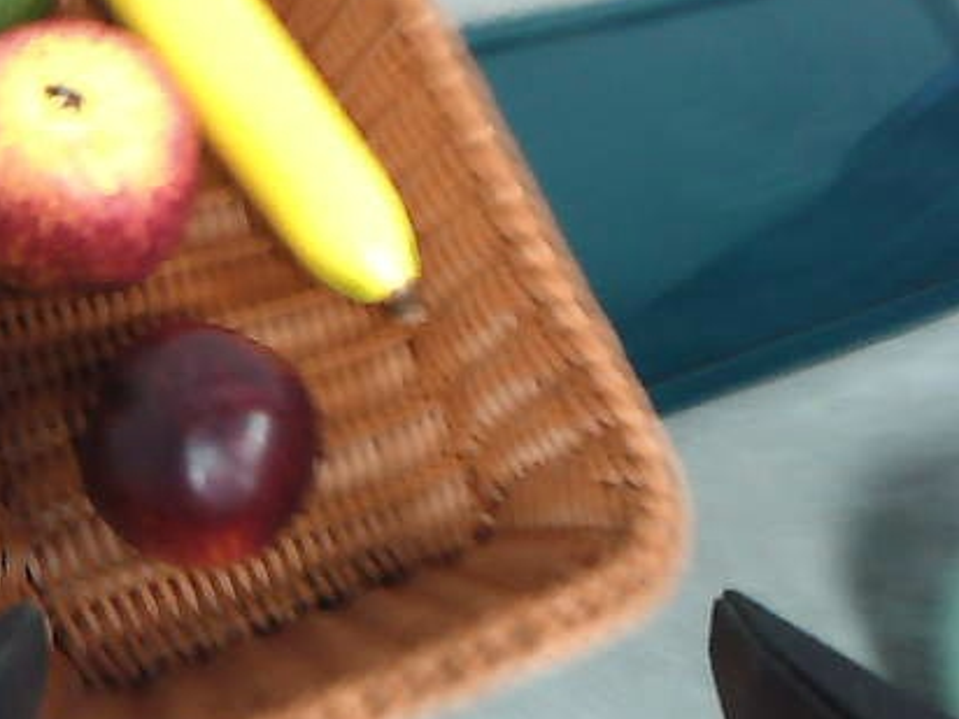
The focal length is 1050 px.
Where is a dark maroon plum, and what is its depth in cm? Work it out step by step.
Location: (196, 447)
Endpoints: (153, 557), (247, 341)
Size in pixels = √((247 − 153)² + (557 − 341)²) = 236 px
Actual size ≈ 5.7 cm
Distance from the camera = focal length × actual size ÷ size in pixels = 1050 × 5.7 ÷ 236 = 25.4 cm
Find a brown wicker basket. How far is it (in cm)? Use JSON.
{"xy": [492, 517], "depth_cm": 32.0}
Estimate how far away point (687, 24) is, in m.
0.429
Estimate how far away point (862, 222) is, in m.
0.407
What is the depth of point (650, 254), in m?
0.380
